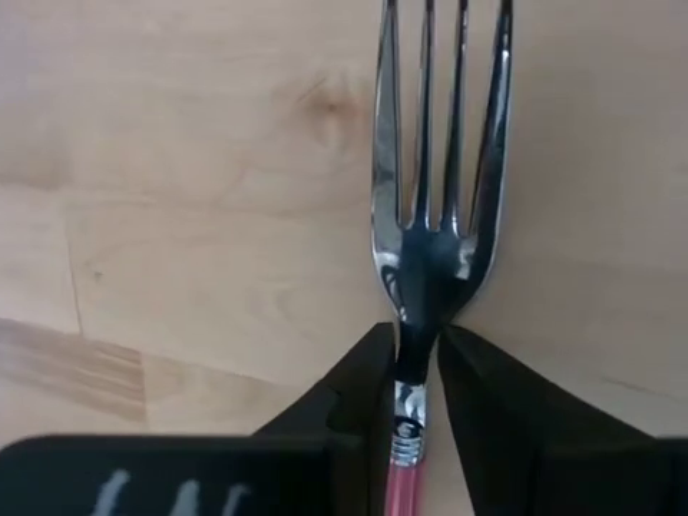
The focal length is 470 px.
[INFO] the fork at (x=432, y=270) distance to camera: 0.095 metres.
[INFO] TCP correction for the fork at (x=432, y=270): 0.002 metres to the right; 0.020 metres up.
